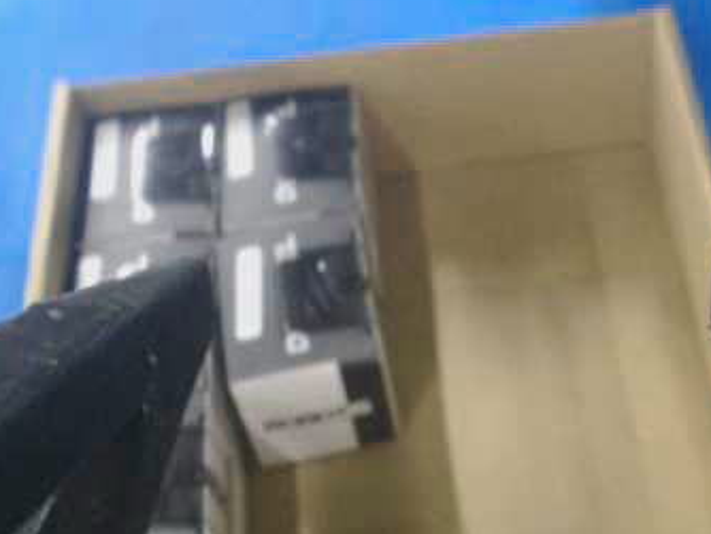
Is the point at (563, 194) or is the point at (543, 486) the farther one from the camera?
[A] the point at (563, 194)
[B] the point at (543, 486)
=> A
Please estimate how far the point at (445, 435) lies from the point at (563, 194).
[A] 108 mm
[B] 180 mm
[C] 299 mm
=> A
In this image, is the point at (650, 220) over 900 mm away from the camera?
[A] Yes
[B] No
=> B
If I'm looking through this camera, how far away is the carton at (571, 369)?
[A] 327 mm
[B] 948 mm
[C] 466 mm
[D] 665 mm
=> C
